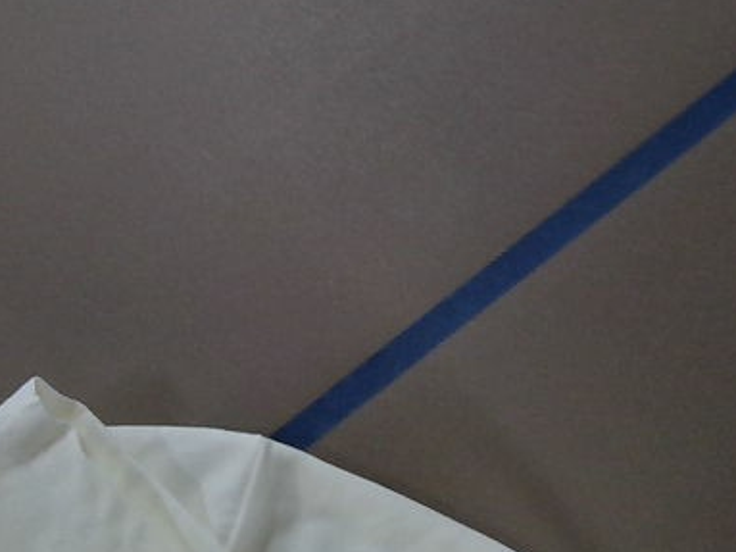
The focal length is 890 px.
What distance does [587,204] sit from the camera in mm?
276

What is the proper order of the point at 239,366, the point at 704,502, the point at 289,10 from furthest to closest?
the point at 289,10 → the point at 239,366 → the point at 704,502

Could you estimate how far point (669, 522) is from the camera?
252 millimetres

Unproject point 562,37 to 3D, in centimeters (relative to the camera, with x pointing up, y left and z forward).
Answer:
(7.3, -5.9, 28.9)

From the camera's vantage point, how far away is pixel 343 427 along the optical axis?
26.6cm

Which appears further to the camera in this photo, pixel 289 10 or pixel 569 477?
pixel 289 10

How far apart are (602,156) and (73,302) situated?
17.1 cm

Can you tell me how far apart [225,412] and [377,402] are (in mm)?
47

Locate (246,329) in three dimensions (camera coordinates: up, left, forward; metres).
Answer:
(-0.017, 0.038, 0.275)

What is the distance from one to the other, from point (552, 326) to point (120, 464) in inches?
5.42

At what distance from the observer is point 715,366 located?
0.859 ft

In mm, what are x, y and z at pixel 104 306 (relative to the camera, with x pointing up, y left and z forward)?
(-10, 85, 281)

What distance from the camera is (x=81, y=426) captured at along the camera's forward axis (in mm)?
271

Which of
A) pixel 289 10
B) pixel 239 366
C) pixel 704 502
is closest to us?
pixel 704 502

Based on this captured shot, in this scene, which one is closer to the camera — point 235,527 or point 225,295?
point 235,527

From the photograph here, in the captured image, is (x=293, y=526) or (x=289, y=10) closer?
(x=293, y=526)

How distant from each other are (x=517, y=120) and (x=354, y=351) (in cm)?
8.7

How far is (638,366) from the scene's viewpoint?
0.864 feet

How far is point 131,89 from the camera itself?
0.298 m

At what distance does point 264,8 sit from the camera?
0.984 ft

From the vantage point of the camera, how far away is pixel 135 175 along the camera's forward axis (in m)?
0.291

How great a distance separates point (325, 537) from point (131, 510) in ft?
0.200

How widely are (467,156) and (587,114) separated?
0.037 m
